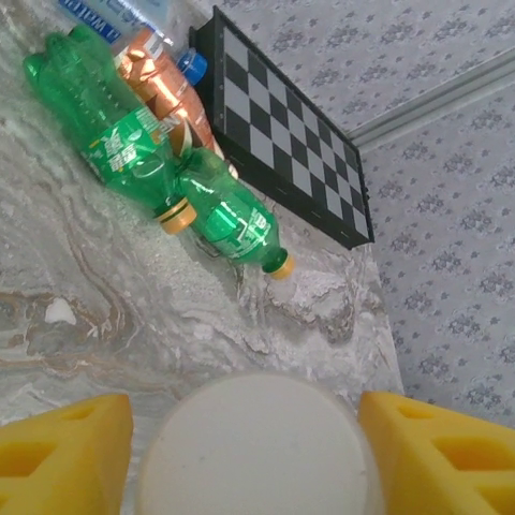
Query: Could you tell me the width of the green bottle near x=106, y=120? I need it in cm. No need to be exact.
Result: Around 6 cm.
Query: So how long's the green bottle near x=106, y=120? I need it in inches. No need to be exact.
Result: Around 6 in.
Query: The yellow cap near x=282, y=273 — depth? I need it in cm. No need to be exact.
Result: Around 43 cm.
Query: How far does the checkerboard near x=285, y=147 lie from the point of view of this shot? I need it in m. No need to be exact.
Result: Around 0.51 m.
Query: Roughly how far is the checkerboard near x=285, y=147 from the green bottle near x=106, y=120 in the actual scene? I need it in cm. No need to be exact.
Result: Around 27 cm.
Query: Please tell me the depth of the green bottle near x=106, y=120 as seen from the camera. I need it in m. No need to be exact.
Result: Around 0.29 m.
